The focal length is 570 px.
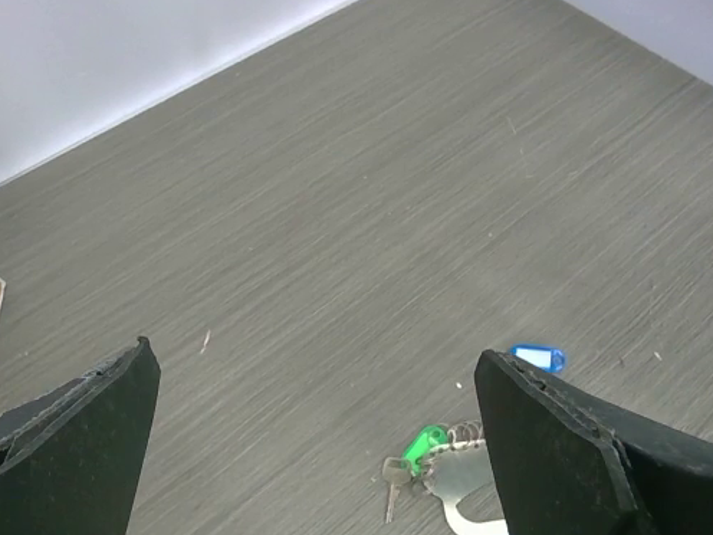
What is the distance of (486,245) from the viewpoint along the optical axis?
1.924 ft

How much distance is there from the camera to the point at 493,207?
0.614 m

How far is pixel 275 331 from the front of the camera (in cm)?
53.6

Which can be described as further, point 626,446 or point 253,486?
point 253,486

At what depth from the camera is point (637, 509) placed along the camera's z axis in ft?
0.248

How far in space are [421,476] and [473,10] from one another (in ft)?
2.104

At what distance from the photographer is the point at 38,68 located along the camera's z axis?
0.606 m

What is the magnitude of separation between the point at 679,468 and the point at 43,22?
0.689 meters

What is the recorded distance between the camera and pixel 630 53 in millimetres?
749

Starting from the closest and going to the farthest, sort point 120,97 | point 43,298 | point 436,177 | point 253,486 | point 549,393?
1. point 549,393
2. point 253,486
3. point 43,298
4. point 436,177
5. point 120,97

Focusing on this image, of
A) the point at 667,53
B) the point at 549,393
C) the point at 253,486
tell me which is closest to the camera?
the point at 549,393

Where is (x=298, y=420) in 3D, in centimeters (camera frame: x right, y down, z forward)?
(-5.1, 13.4, 48.7)

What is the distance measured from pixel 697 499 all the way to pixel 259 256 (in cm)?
53.8

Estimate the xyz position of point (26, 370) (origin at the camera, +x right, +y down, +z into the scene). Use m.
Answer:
(-0.314, 0.098, 0.517)

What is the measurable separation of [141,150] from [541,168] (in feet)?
1.524

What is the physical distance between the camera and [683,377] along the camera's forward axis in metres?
0.505

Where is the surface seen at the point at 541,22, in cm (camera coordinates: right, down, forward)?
(25.0, -33.2, 79.0)

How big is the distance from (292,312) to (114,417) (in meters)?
0.432

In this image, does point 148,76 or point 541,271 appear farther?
point 148,76

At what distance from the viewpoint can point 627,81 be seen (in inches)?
28.36

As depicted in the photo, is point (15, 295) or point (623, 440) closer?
point (623, 440)

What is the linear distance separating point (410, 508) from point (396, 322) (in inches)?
6.64

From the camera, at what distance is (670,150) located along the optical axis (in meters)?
0.655
